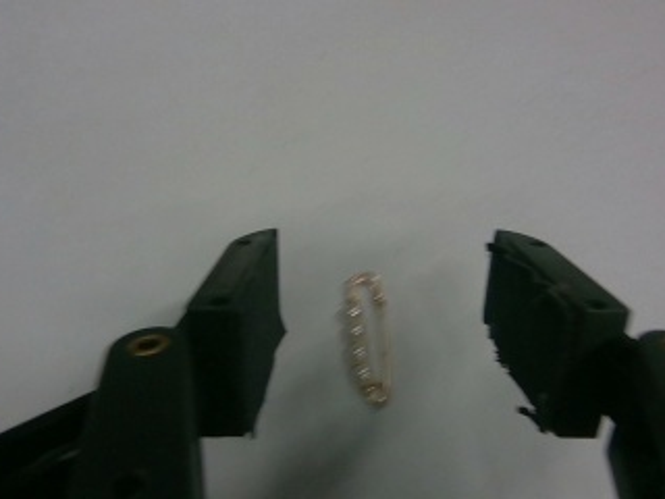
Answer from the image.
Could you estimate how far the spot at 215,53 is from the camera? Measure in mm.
About 196 mm
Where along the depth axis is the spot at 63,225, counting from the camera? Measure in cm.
About 14.6 cm
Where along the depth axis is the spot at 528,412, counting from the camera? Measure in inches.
About 4.7 in
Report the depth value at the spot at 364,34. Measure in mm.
About 208 mm
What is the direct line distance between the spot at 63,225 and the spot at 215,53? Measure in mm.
About 99 mm
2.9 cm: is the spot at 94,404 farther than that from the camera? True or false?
True
